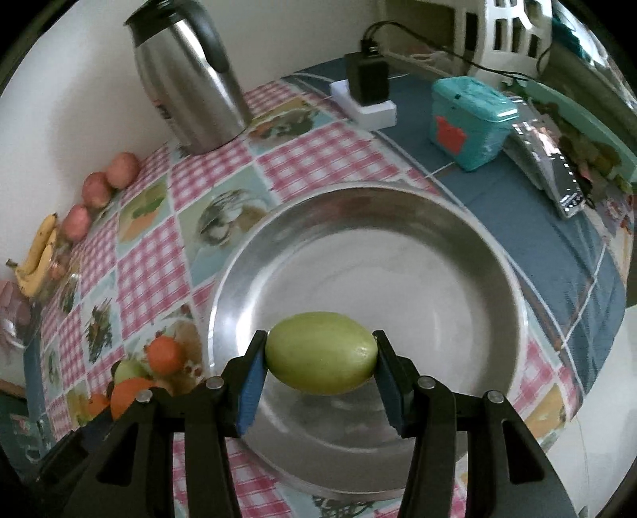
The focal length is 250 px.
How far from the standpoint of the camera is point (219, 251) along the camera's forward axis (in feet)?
0.75

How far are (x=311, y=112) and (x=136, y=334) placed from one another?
36.6 centimetres

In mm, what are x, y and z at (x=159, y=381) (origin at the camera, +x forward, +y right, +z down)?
(170, -142, 96)

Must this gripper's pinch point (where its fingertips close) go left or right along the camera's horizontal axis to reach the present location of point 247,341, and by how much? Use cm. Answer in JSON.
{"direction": "left", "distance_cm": 5.6}

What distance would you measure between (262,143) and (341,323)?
278mm

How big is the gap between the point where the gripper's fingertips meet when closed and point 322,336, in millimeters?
35

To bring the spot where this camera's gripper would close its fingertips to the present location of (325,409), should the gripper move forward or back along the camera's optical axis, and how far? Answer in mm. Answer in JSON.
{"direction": "forward", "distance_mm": 29}

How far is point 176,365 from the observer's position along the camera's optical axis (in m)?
0.17

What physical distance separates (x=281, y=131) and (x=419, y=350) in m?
0.30

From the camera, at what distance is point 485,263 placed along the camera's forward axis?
0.497 ft

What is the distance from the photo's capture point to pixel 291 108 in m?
0.31

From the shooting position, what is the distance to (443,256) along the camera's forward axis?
179 mm

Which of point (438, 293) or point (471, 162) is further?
point (471, 162)

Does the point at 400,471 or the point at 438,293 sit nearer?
the point at 400,471

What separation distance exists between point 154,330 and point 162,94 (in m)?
0.30

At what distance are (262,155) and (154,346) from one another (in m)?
0.24

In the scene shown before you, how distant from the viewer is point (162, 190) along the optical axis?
294mm

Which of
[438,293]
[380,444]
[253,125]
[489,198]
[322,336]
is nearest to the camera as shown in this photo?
[322,336]

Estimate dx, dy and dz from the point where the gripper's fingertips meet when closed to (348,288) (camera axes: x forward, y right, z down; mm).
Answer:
(61, 23, -25)

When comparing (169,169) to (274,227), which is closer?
(274,227)

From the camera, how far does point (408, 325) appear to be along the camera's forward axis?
0.17m

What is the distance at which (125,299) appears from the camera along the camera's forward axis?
23.5 centimetres

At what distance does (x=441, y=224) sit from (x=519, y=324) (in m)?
0.10

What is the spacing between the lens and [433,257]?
182mm

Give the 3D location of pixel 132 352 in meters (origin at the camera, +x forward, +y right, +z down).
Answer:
(0.206, -0.207, 0.087)

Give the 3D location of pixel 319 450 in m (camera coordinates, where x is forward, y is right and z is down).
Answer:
(0.141, 0.001, 0.126)

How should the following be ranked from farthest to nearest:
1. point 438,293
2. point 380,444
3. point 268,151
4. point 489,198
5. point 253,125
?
point 253,125, point 268,151, point 489,198, point 438,293, point 380,444
